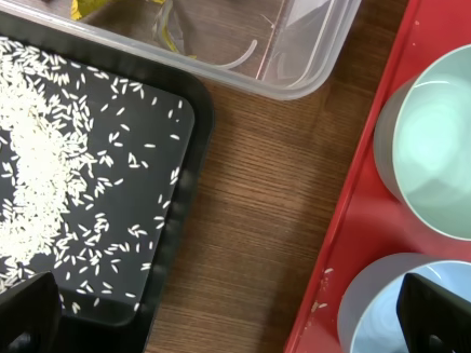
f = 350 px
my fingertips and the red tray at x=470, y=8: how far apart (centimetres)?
26.9 cm.

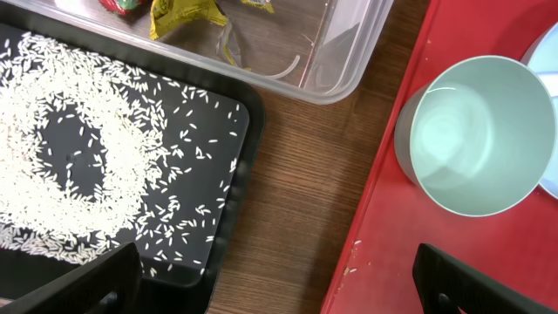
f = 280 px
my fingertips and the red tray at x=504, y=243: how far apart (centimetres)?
28.8 cm.

